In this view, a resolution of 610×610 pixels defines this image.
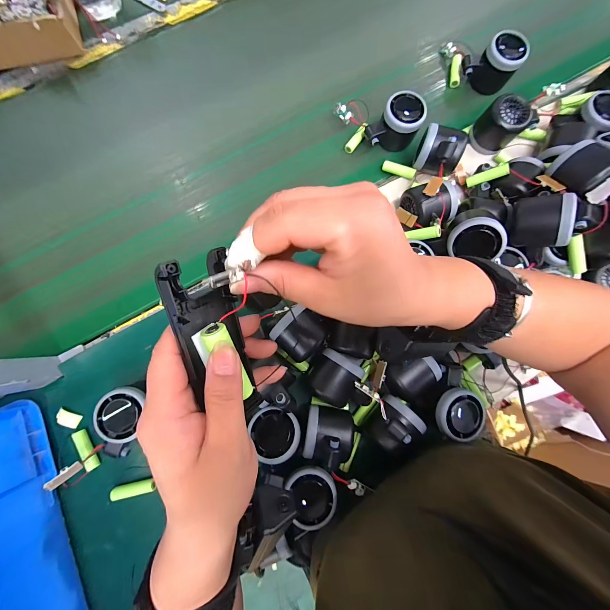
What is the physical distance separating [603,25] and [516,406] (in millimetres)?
904

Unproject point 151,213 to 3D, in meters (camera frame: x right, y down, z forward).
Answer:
(-0.237, -0.141, 0.418)

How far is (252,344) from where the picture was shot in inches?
7.03

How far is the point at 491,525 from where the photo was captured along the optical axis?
0.561 ft

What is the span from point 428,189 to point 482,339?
0.765ft

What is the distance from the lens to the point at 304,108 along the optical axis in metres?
0.424

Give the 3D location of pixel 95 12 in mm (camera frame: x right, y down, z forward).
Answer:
(-338, -470, 436)

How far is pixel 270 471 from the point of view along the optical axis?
32.0 cm

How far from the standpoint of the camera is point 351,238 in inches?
4.38

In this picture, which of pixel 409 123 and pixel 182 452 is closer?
pixel 182 452

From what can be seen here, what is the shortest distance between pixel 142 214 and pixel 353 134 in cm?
34.8

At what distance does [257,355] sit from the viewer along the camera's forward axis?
0.179 metres

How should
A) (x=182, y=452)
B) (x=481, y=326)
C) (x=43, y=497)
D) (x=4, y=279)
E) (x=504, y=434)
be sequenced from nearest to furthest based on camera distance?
(x=182, y=452) < (x=481, y=326) < (x=43, y=497) < (x=4, y=279) < (x=504, y=434)

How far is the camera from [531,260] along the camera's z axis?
1.108 ft

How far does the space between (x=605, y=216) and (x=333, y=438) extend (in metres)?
0.392

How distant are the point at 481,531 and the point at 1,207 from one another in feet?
2.194

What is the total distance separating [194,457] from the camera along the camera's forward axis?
0.126 meters

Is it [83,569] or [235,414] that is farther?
[83,569]

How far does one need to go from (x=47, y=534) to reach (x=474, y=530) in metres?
0.430

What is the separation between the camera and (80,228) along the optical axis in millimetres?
410

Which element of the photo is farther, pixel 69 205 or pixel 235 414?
pixel 69 205

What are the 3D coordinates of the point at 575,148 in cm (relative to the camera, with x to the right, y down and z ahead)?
(31.6, -18.3, 31.6)

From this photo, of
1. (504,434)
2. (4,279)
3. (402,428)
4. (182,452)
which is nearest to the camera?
(182,452)
